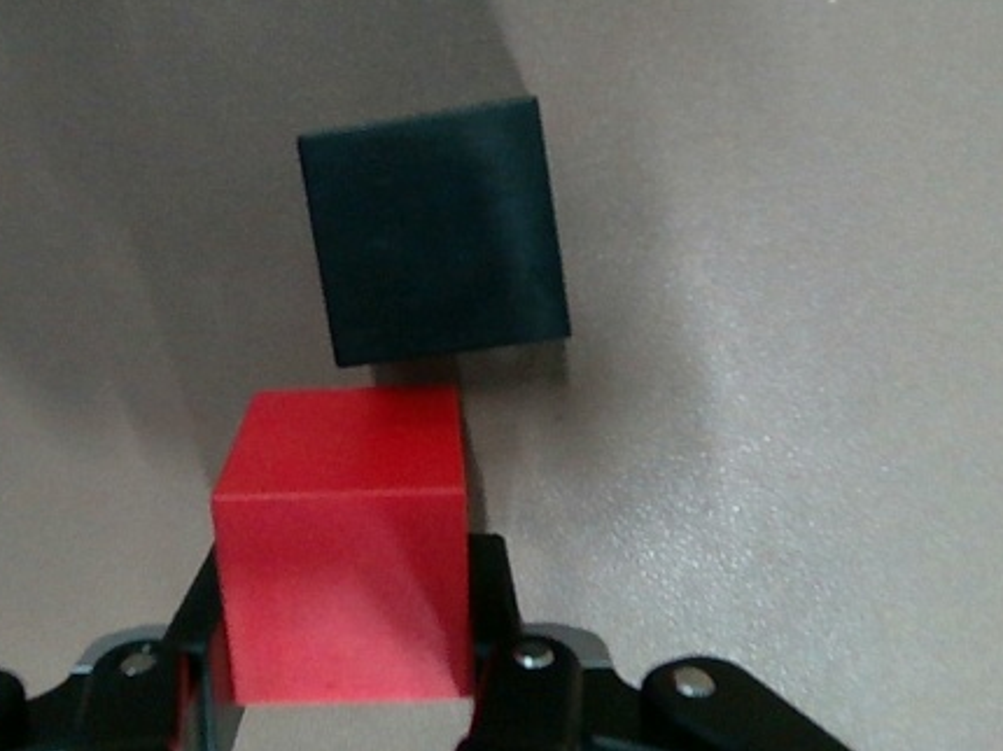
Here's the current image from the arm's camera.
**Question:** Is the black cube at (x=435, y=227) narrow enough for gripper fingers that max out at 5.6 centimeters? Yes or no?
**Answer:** yes

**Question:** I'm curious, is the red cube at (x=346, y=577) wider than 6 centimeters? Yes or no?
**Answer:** no

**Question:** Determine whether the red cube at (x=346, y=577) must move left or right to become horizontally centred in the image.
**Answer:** right

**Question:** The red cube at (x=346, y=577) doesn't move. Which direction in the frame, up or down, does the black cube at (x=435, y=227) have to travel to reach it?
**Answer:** down

